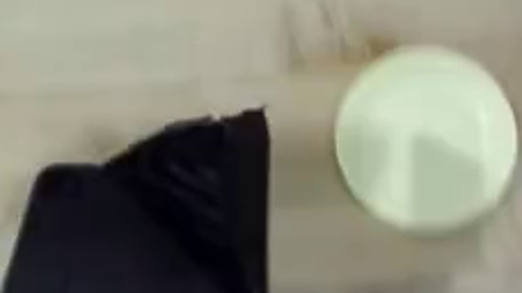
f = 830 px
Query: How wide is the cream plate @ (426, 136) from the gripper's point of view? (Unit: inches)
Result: 4.5 in, roughly.
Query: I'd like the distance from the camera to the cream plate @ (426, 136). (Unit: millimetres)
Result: Roughly 529 mm from the viewpoint.
